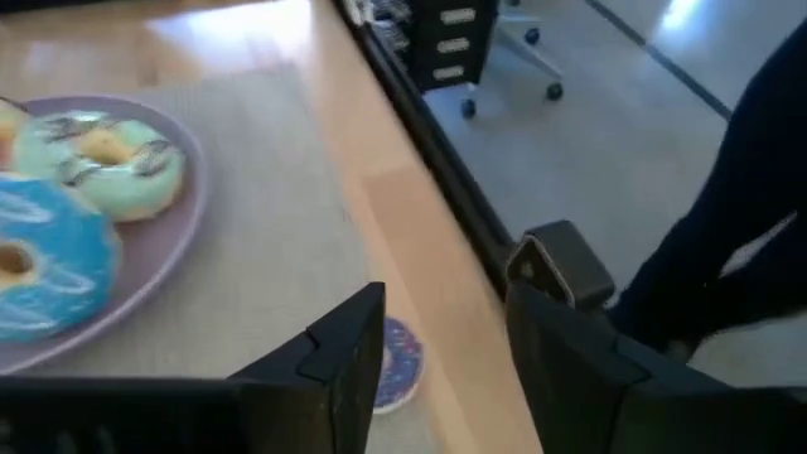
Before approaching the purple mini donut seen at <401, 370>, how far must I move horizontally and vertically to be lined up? left: 1.3 centimeters, down: 8.7 centimeters
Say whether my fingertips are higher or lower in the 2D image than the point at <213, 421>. higher
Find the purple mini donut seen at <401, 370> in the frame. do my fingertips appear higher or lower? higher
